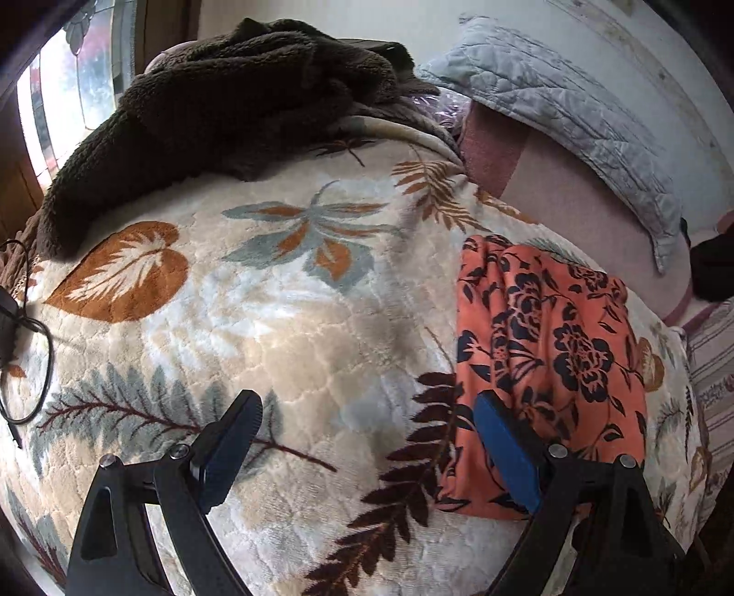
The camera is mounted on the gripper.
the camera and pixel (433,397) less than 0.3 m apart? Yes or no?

Yes

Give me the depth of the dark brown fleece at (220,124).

0.226 m

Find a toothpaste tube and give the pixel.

Not in this picture

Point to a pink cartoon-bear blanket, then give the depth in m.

Not in this picture

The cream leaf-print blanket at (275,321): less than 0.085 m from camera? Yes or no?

No

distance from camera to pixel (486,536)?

0.142 m

